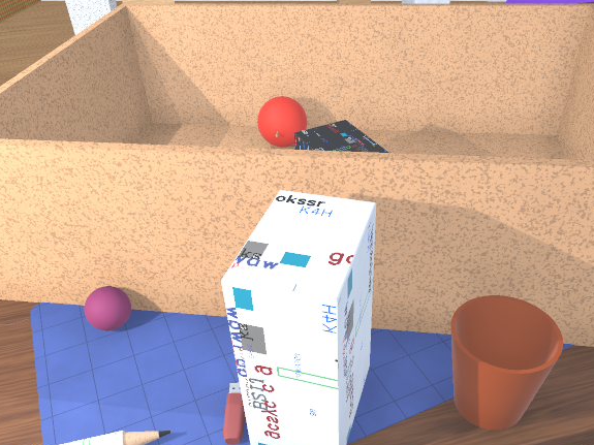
Using depth, how far is the USB stick near (233, 415) from the cup near (504, 346)? The distance is about 0.21 m.
Work out how far the USB stick near (233, 415) is from the camera's viewpoint. It's about 0.42 m away.
Camera-to-surface at (387, 313) range? Around 0.48 m.
How far apart, point to point, are the surface at (387, 313) and the box near (304, 323)? The distance is about 0.19 m.
The cup near (504, 346) vs the box near (304, 323): is the first one farther from the camera? Yes
I'm wondering how far the surface at (380, 275) is from the surface at (284, 83). 0.42 m
